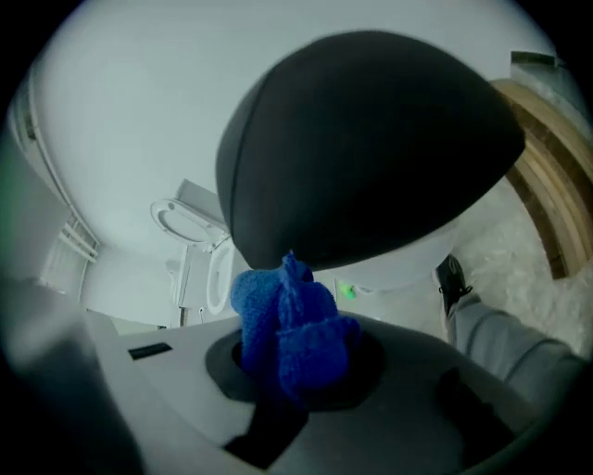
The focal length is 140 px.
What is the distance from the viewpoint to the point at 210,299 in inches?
28.93

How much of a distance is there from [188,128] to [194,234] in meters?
0.65

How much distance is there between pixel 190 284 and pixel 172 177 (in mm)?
1181

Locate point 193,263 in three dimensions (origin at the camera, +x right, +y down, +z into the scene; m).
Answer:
(-1.265, 0.320, 1.439)

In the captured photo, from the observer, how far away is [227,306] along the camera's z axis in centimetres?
60.3

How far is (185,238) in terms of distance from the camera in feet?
2.48

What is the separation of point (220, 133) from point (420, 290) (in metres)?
1.23

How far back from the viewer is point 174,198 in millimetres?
479

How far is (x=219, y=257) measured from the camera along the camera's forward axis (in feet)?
2.88

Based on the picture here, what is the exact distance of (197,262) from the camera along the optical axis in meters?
1.49

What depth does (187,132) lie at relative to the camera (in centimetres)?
59.0

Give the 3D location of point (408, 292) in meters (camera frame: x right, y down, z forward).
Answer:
(0.402, 0.203, 0.415)

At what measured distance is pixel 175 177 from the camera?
86.9 centimetres

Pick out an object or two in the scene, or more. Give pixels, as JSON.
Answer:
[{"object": "cloth", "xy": [291, 324]}]

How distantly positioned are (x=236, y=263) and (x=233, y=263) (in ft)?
0.05
